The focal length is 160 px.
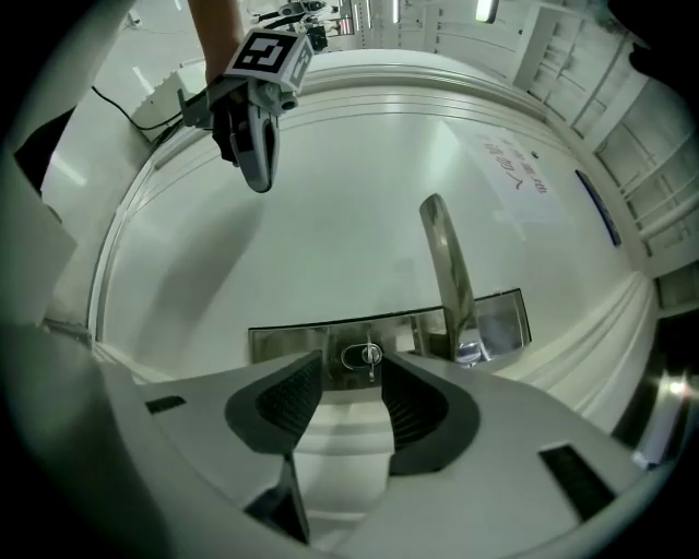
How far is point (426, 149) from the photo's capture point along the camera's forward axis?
23.1cm

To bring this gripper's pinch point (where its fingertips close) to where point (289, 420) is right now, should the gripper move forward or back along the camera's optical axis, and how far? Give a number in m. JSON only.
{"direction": "back", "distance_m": 0.043}

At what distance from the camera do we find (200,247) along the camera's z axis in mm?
205

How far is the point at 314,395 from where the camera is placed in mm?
87

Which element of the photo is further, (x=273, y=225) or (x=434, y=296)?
(x=273, y=225)

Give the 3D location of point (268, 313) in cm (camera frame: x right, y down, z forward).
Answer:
(-9.3, 4.3, 16.9)

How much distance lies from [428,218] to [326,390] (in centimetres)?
17.5

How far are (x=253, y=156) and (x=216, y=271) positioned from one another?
0.156 metres

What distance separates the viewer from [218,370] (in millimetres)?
150

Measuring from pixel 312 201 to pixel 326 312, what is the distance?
15.0 centimetres

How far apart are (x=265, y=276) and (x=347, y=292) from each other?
0.330ft

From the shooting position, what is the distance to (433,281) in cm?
16.7

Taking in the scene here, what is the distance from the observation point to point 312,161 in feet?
0.787

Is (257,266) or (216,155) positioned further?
(216,155)

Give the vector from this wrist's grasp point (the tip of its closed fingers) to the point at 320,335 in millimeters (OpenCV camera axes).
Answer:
(-23, 6, 46)

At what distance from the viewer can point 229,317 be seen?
0.171 metres

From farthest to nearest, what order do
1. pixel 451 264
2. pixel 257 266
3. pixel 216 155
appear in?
pixel 216 155 > pixel 257 266 > pixel 451 264

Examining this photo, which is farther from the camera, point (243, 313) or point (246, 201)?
point (246, 201)

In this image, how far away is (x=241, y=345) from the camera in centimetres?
15.9

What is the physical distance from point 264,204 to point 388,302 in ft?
0.725

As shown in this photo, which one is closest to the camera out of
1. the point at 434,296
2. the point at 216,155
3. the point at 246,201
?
the point at 434,296

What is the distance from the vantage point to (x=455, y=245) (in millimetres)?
102

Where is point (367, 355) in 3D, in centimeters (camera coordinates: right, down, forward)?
(1.4, 7.4, 14.2)

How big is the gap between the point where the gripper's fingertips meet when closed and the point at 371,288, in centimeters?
8.0

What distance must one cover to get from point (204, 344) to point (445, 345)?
0.885 feet

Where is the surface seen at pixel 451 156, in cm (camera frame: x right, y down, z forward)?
(17.2, -20.4, 22.3)

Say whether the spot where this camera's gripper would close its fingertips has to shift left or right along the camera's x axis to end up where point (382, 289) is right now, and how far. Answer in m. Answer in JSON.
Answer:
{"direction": "right", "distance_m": 0.039}
